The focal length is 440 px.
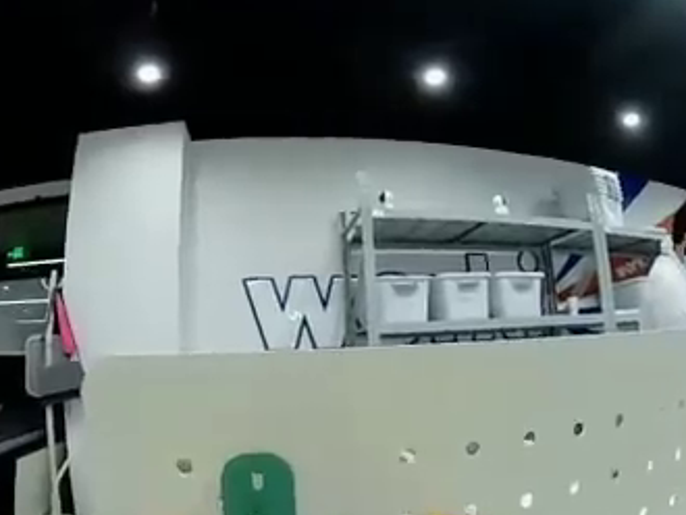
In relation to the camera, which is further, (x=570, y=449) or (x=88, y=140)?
(x=88, y=140)

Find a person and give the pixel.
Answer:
[657,281]

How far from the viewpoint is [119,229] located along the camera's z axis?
7.461 ft

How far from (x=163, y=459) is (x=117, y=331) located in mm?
2344

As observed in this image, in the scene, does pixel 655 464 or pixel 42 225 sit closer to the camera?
pixel 655 464

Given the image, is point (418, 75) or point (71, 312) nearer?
point (71, 312)

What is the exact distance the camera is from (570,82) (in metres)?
2.727

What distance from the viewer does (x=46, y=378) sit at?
1.877 m

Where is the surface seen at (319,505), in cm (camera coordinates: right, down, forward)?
(-0.7, 8.4, 13.3)

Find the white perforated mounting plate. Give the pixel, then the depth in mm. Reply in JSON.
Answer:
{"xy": [605, 459], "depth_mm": 153}

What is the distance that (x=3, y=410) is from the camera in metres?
1.773

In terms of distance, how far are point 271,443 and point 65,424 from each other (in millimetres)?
2501

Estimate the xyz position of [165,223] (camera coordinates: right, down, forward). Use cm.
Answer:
(-98.8, -21.3, 232.8)

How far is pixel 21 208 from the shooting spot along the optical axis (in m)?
2.864

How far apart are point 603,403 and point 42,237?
3.635 metres

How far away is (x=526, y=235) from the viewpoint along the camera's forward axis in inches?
105.94

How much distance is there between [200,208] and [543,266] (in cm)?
239.8

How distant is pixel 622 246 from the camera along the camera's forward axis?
278.8cm

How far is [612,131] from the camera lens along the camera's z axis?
3238 millimetres
